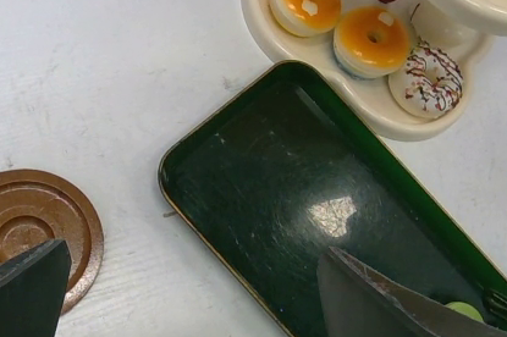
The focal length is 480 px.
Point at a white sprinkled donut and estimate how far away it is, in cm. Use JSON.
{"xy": [425, 87], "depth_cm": 42.8}
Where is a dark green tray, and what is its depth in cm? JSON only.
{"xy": [281, 178], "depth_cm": 40.4}
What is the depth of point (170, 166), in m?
0.372
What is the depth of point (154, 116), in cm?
39.0
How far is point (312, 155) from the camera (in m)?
0.417
